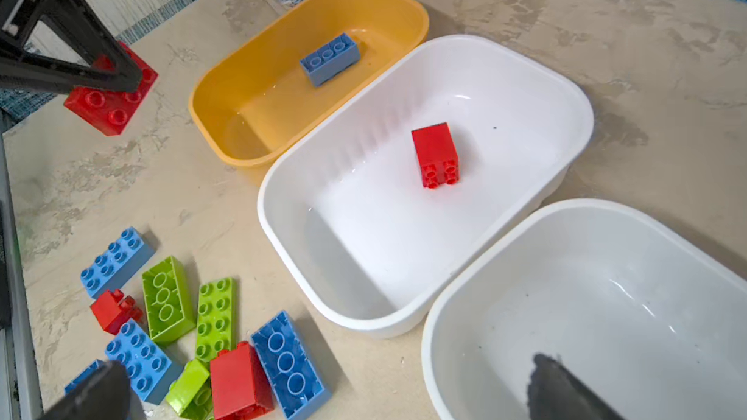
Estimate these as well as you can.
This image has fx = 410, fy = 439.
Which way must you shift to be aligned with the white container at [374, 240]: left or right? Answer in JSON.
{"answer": "right"}
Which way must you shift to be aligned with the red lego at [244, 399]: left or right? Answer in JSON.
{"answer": "left"}
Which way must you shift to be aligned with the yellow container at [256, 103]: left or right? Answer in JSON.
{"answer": "left"}
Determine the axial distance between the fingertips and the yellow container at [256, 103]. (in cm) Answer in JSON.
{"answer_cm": 40.5}
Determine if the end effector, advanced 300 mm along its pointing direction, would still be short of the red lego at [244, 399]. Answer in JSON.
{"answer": false}
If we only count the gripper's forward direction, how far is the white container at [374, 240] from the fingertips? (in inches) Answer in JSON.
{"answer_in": 8.7}
